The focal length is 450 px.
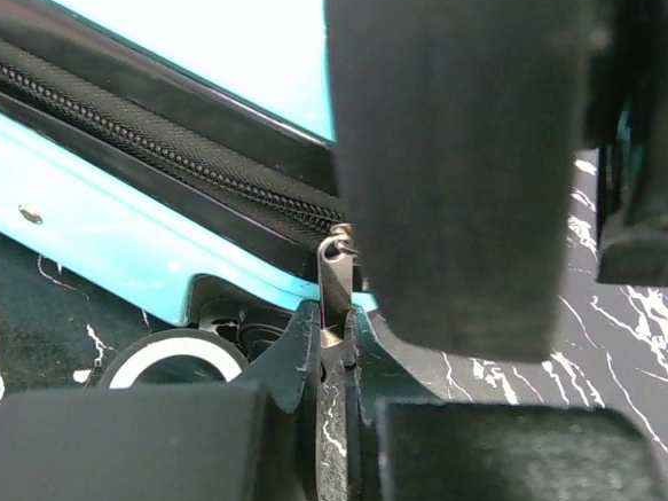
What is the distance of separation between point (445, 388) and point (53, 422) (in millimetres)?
65

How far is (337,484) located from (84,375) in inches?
4.69

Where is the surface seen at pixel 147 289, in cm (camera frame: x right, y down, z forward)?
(-7.9, 1.7, 19.0)

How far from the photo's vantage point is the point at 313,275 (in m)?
0.14

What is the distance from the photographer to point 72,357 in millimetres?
190

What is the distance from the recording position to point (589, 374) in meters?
0.28

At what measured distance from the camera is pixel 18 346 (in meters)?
0.18

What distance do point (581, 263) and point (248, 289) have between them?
0.957ft

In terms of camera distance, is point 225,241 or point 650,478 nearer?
point 650,478

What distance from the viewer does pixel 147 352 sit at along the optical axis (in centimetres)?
16.1

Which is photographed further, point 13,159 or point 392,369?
point 13,159

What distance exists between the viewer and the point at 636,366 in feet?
0.99

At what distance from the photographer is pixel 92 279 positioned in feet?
0.66

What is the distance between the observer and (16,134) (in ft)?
0.49

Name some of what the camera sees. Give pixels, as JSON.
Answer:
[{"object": "black zipper track", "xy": [144, 138]}]

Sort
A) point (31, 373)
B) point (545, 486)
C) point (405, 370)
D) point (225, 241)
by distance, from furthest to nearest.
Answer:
point (31, 373) > point (225, 241) > point (405, 370) > point (545, 486)

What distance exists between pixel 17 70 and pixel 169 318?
0.358ft

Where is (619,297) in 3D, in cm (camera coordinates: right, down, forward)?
(22.0, 3.6, 33.8)
